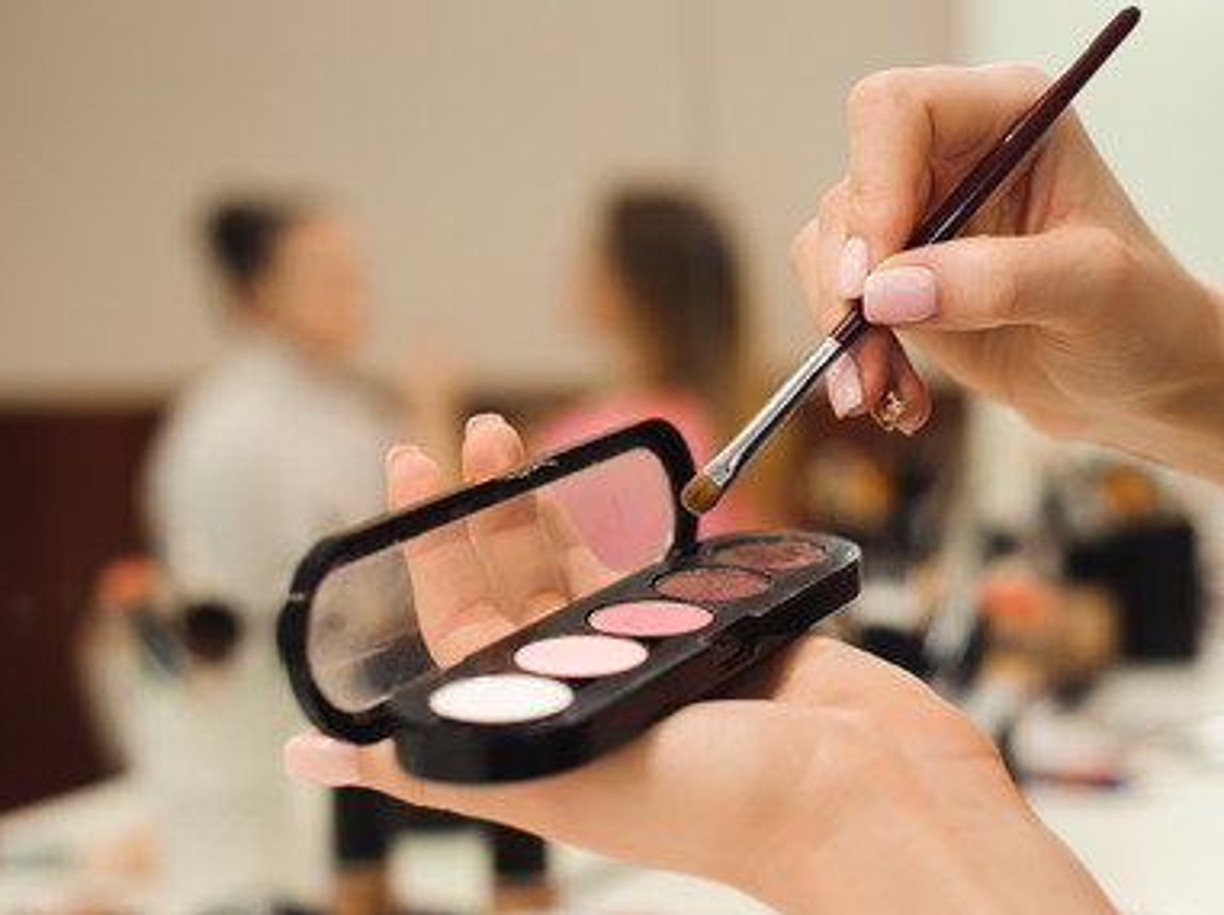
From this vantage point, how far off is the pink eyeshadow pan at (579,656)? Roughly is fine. Roughly 44 cm from the viewpoint.
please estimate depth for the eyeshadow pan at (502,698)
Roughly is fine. Approximately 42 cm.
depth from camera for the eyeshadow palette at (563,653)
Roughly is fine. It's 45 cm away.
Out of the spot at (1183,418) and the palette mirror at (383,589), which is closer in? The palette mirror at (383,589), it seems.
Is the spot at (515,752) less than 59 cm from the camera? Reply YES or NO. YES.
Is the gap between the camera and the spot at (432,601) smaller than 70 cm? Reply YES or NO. YES.
